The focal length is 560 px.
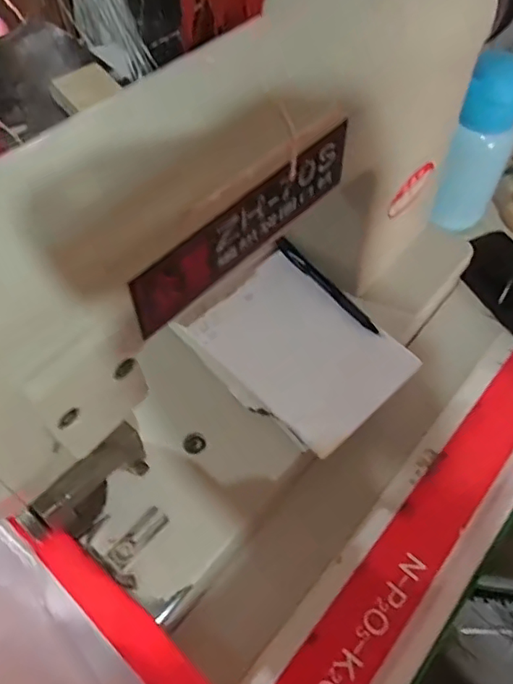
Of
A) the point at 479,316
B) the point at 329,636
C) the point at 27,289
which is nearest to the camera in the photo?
the point at 27,289

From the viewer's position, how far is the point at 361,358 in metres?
0.464

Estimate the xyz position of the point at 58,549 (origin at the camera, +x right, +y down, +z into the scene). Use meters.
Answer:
(-0.133, 0.140, 0.375)

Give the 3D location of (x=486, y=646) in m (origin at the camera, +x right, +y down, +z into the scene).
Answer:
(0.412, 0.545, 0.979)

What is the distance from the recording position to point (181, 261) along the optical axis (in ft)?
0.897

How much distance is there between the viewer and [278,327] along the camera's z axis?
48.3 cm

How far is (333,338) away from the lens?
47.7 centimetres

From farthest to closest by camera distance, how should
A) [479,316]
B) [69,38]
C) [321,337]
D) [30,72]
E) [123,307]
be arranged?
1. [69,38]
2. [30,72]
3. [479,316]
4. [321,337]
5. [123,307]

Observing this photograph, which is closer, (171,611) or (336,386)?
(171,611)

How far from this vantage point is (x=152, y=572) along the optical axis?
378 millimetres

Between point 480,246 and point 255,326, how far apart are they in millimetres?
336

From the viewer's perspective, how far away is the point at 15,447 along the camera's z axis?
25.2cm

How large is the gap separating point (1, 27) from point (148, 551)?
5.812ft

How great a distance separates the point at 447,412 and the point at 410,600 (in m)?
0.168

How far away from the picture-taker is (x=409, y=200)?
0.473 metres

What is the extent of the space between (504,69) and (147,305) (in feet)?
1.394

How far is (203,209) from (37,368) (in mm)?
102

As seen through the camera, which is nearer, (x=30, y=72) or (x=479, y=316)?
(x=479, y=316)

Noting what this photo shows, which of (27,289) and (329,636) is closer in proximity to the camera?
(27,289)

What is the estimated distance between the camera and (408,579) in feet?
1.382

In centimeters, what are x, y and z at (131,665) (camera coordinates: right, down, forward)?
(-7.8, 20.3, 34.7)

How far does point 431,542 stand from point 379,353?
0.515ft

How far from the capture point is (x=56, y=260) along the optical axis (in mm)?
224
